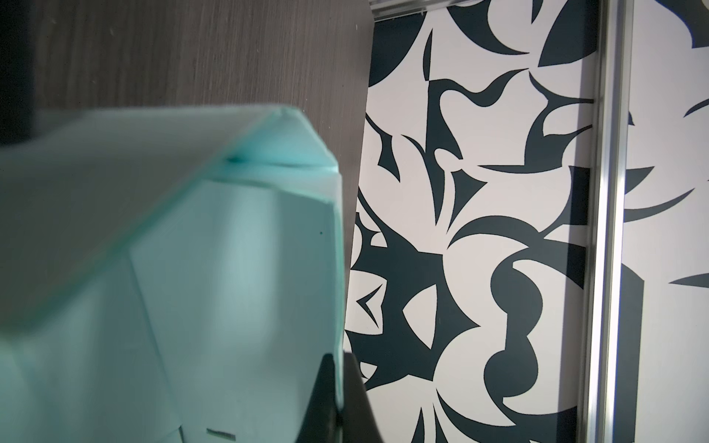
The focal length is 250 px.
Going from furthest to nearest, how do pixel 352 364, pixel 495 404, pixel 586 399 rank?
pixel 495 404, pixel 586 399, pixel 352 364

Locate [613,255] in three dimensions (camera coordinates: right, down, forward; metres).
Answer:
(0.411, 0.044, 0.369)

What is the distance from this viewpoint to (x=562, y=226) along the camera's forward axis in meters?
0.421

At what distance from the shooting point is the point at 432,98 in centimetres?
51.1

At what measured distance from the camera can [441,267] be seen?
1.597 feet

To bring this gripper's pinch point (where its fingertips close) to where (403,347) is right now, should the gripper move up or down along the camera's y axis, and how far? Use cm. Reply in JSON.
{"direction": "down", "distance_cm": 18.4}

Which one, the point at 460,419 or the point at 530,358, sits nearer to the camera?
the point at 530,358

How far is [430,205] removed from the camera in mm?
501

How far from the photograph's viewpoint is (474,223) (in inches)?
18.52

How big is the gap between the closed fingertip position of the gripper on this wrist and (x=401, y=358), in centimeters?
47.4

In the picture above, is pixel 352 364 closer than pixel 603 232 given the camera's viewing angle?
Yes

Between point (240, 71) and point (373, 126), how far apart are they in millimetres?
390

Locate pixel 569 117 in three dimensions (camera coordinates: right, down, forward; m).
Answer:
(0.398, -0.172, 0.425)

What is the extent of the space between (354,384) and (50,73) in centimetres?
17.1

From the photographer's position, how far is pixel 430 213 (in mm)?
499

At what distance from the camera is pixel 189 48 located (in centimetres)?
16.3

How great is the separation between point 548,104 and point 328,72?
397 mm

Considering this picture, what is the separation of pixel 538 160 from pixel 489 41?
0.776ft

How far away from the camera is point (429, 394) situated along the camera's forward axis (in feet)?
1.574

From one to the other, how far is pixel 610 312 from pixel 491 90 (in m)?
0.392

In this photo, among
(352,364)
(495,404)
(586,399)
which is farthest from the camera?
(495,404)

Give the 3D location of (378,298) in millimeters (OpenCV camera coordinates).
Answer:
(85, 148, 524)

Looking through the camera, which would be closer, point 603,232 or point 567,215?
point 603,232

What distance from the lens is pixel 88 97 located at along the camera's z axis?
11.9 centimetres

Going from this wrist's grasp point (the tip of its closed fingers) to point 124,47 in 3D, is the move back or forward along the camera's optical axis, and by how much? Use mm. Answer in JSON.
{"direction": "forward", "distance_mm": 36}

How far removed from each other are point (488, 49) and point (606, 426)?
2.009 feet

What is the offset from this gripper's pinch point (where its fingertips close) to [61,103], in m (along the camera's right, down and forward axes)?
(-0.123, -0.101, 0.016)
